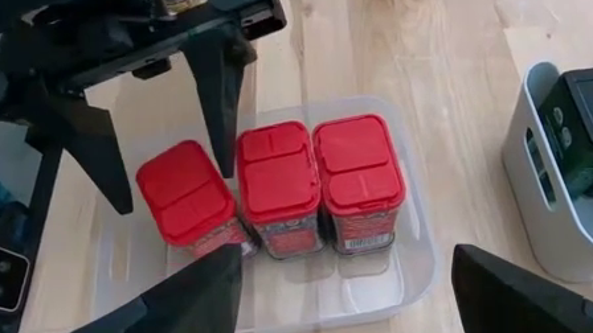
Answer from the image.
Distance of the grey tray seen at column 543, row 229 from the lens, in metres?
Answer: 0.27
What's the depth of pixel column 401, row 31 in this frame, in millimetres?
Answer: 419
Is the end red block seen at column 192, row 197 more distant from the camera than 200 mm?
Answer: Yes.
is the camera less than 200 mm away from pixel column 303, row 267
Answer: No.
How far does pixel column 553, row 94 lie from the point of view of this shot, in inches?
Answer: 11
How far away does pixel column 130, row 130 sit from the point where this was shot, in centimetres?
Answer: 41
